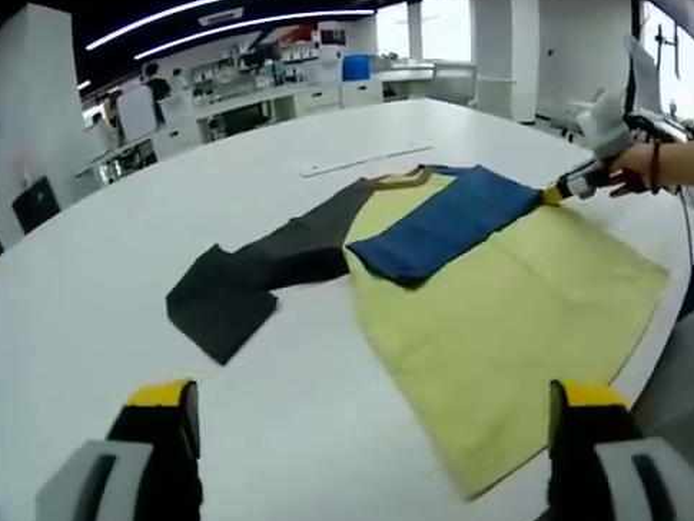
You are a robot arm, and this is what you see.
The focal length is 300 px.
depth of pixel 458,354
22.7 cm
Taking 10 cm as the threshold, is pixel 354,490 beyond it from the camera? (yes/no)
yes
quick check: pixel 484,88 or pixel 388,12 closer to cam?
pixel 484,88
How far does the camera sit from pixel 415,145?
65.6 cm
What's the camera depth reading for pixel 271,52?
497.9 cm
Judging from the image, how far is pixel 354,490 from pixel 271,52?
671.4 cm
Tell me how far into the scene pixel 191,361 sits, measured from the camera.
25.0 cm
